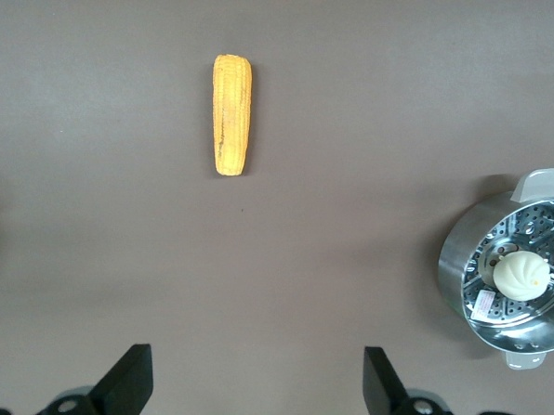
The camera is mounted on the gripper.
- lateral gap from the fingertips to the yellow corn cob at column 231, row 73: 5.2 centimeters left
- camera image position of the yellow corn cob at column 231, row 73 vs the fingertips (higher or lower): higher
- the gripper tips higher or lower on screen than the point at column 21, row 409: higher
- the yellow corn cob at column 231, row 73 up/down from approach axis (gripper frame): 21.3 centimeters up
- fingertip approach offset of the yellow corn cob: 31.0 centimeters
